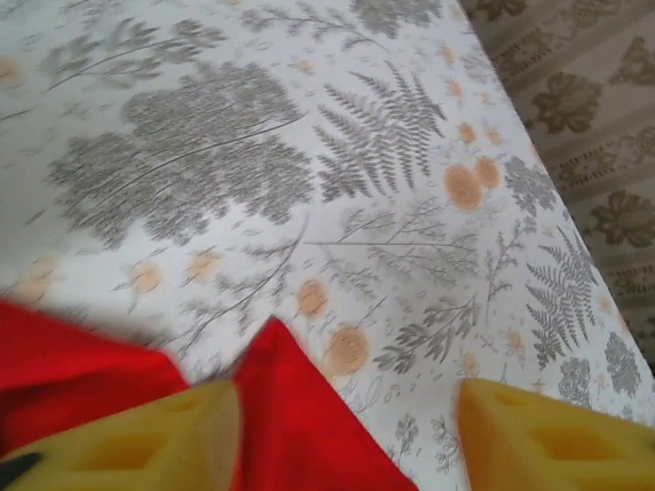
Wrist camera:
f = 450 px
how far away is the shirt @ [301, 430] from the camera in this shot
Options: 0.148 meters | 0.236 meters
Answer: 0.236 meters
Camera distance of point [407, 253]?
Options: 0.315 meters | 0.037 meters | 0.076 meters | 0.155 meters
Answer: 0.315 meters
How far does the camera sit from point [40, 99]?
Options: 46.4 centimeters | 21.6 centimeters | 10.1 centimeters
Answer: 21.6 centimeters
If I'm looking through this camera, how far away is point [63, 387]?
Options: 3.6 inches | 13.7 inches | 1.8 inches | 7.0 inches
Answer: 7.0 inches
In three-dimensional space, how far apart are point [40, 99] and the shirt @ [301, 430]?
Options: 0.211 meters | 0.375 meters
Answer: 0.211 meters
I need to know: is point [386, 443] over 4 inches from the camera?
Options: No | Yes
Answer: Yes
